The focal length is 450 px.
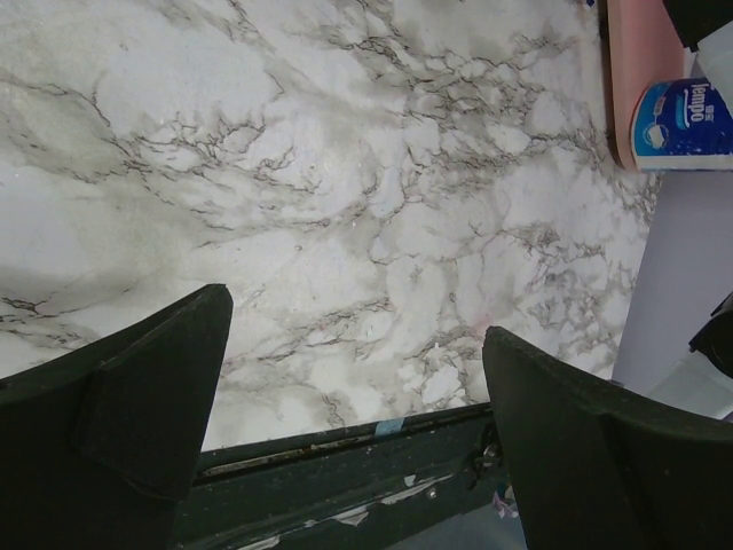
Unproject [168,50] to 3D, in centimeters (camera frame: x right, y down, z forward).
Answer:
(-11.1, -12.7, 24.5)

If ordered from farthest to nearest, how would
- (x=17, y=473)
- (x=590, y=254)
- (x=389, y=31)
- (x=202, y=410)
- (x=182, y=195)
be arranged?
(x=590, y=254) > (x=389, y=31) > (x=182, y=195) > (x=202, y=410) > (x=17, y=473)

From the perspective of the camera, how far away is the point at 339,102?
1.051 ft

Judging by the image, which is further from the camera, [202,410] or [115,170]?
[115,170]

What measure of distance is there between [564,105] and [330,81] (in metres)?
0.320

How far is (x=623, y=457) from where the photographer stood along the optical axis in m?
0.069

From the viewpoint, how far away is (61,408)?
0.231ft

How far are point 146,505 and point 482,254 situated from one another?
412 mm

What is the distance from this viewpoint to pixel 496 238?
0.475 meters

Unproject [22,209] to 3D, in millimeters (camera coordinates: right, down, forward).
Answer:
(-172, -35, 219)

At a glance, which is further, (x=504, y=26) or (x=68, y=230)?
(x=504, y=26)

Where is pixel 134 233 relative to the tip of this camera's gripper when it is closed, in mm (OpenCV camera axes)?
(-127, -46, 105)

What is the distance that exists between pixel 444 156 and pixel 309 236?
153mm

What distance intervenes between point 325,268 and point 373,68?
15.4 centimetres

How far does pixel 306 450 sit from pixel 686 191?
2.432 ft

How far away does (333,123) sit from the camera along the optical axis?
32.1 cm

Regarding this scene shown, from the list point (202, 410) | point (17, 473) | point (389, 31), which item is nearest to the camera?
point (17, 473)

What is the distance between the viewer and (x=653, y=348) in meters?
0.762

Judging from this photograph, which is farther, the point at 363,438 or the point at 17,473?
the point at 363,438

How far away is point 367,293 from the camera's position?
14.81 inches

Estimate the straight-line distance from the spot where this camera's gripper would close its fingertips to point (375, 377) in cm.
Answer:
26.4

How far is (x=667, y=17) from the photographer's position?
0.552 meters

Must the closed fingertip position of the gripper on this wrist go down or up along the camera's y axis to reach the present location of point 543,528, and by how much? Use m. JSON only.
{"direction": "down", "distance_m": 0.037}

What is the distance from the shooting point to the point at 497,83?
42.4 centimetres

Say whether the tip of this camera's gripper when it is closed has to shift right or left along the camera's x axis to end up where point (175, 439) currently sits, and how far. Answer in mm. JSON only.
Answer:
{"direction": "left", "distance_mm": 41}

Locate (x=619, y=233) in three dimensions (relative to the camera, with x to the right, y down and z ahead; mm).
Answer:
(377, -71, 672)

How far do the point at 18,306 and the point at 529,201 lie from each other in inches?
18.20
